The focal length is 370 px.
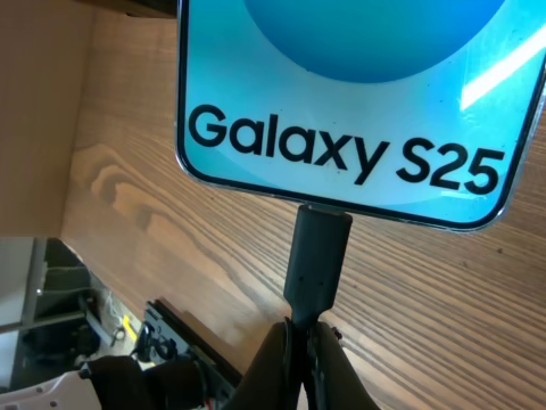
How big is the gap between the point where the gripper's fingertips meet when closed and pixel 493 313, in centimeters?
24.2

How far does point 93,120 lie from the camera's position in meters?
0.740

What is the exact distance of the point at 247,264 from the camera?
0.447m

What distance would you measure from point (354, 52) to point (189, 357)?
0.473 metres

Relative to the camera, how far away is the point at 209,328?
1.611 feet

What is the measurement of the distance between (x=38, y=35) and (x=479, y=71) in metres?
0.835

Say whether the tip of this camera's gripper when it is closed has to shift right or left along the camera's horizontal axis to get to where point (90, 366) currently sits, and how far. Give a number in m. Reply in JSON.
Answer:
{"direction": "left", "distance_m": 0.185}

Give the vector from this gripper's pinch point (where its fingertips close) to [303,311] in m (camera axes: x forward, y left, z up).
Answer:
(-0.010, 0.000, 0.010)

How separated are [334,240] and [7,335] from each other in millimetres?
2966

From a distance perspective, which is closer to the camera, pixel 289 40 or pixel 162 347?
pixel 289 40

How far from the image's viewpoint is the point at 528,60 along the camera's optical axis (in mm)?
58

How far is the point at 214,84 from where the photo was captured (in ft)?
0.246

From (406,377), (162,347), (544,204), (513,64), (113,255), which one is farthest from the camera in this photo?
(113,255)

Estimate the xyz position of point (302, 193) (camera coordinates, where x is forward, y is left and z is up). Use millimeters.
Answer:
(77, -6, 2)

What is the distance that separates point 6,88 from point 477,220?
83.1 cm

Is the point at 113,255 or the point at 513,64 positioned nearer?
the point at 513,64

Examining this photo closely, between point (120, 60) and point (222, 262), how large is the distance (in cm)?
44.0

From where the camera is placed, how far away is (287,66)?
71 millimetres

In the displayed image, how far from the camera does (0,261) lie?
7.128 ft

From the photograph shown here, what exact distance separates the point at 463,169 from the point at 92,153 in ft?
2.545

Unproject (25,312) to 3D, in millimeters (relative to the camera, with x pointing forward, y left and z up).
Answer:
(2365, 1508, -658)

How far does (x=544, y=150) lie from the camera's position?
0.250 metres

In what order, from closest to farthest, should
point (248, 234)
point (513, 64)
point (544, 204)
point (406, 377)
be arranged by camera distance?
point (513, 64) < point (544, 204) < point (406, 377) < point (248, 234)

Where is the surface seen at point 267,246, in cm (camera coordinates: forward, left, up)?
(42.6, 0.5, -4.8)

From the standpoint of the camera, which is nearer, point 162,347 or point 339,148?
point 339,148

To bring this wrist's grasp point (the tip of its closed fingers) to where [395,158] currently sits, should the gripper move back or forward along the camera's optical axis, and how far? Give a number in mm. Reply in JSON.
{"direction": "back", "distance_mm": 25}

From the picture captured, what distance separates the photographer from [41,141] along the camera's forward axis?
29.60 inches
